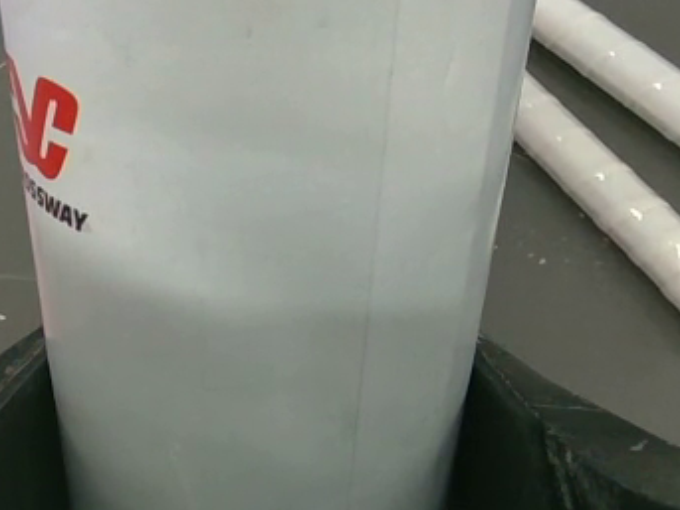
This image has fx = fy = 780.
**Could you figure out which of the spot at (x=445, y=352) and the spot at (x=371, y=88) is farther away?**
The spot at (x=445, y=352).

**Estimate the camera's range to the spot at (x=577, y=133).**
37 centimeters.

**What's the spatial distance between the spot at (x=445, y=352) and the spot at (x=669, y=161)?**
31 centimeters.

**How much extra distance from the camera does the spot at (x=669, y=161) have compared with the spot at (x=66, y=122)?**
29 centimeters.

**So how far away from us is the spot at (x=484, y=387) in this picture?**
11 centimeters.

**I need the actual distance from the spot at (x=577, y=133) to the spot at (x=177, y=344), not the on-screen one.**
32 centimeters.

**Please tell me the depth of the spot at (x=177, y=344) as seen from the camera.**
8 centimeters.

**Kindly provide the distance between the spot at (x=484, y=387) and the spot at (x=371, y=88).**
6 centimeters.

